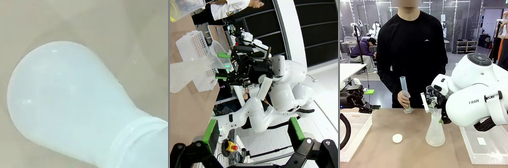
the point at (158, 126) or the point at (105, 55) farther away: the point at (105, 55)
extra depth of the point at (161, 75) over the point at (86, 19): 50 mm
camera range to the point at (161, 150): 132 mm
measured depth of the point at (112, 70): 334 mm
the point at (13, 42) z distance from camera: 288 mm
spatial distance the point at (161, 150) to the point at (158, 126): 42 mm
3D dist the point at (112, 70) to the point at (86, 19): 62 mm
